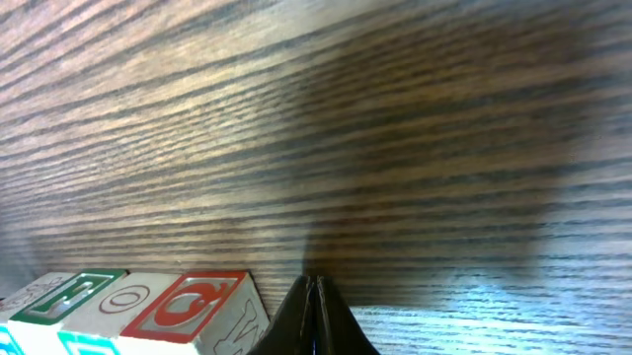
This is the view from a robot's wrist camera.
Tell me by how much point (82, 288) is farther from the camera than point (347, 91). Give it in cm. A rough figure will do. Looks like 5 centimetres.
